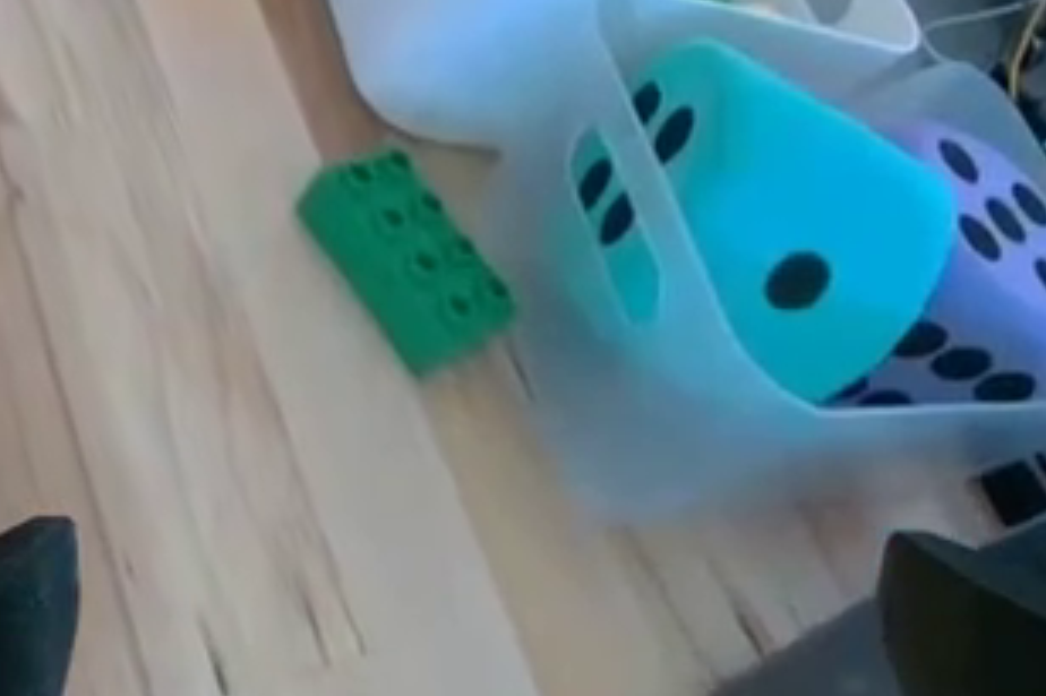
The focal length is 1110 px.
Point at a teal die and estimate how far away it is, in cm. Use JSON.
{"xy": [813, 208], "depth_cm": 27.9}
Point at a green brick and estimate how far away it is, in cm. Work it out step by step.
Location: (416, 269)
Edge pixels: (339, 164), (472, 349)
Size in pixels = sqrt((472 - 339)^2 + (349 - 164)^2) = 228 px
True size ≈ 6.4 cm
Distance = focal length * true size / size in pixels = 1110 * 6.4 / 228 = 31.2 cm
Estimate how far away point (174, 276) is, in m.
0.297
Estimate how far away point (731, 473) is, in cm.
29.3
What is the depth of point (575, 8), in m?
0.313
